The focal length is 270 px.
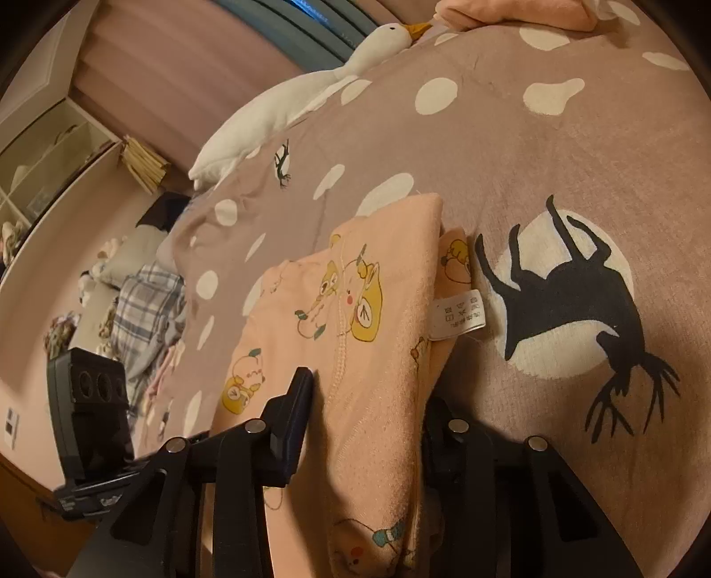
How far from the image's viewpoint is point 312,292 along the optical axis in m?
0.18

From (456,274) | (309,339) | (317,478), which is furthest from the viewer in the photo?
(309,339)

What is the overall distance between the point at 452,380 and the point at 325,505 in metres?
0.07

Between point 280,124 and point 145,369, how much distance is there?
0.71m

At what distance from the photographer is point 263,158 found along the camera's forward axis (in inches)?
20.36

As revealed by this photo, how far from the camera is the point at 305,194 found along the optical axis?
0.42 m

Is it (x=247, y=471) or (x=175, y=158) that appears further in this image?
(x=175, y=158)

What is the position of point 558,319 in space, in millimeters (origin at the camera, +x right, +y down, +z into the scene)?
(71, 5, 77)

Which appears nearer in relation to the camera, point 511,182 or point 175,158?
point 511,182

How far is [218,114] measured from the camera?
1043mm

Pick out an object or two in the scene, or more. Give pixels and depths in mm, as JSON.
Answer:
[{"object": "plaid cloth", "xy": [146, 311], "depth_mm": 817}, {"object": "white goose plush", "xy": [310, 94], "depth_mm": 545}, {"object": "white care label", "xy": [458, 314], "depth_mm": 103}, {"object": "bedspread", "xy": [533, 156], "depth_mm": 116}, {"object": "garment", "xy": [382, 285], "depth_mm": 111}]

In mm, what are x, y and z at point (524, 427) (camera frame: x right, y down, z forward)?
(53, 39, 69)

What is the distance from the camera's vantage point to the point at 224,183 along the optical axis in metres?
0.57

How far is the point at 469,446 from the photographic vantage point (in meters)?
0.07

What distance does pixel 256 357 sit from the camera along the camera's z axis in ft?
0.59

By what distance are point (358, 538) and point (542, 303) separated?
0.332 feet

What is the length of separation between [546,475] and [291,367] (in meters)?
0.13

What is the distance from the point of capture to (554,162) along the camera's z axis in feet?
0.34
